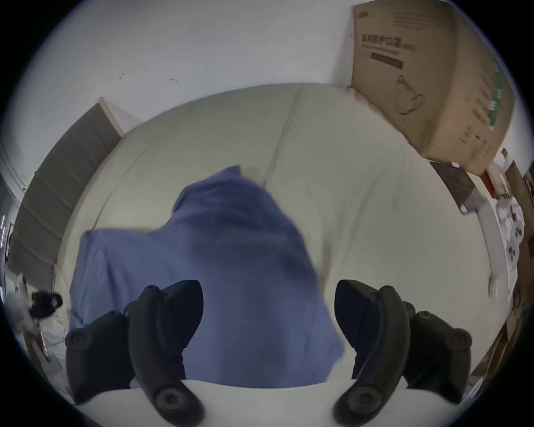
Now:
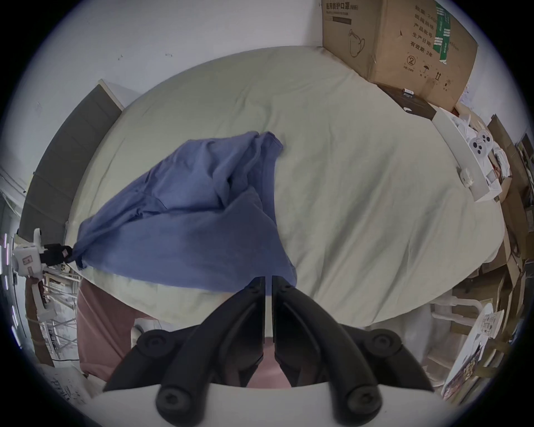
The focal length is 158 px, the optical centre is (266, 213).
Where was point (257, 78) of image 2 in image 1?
[287, 144]
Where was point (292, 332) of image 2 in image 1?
on the gripper
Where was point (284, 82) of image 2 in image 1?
[331, 163]
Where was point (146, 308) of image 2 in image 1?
out of view
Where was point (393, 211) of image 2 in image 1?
out of view
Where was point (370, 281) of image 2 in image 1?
out of view
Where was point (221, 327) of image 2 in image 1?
on the gripper
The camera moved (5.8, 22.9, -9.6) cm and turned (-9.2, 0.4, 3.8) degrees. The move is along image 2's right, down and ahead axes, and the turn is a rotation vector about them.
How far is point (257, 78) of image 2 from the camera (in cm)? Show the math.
In image 1: (287, 144)
Lens distortion: too large to triangulate
Depth by eye ≈ 37.1 cm
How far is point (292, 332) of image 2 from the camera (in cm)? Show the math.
In image 1: it moves with the camera, so can't triangulate
Depth by eye ≈ 6.7 cm
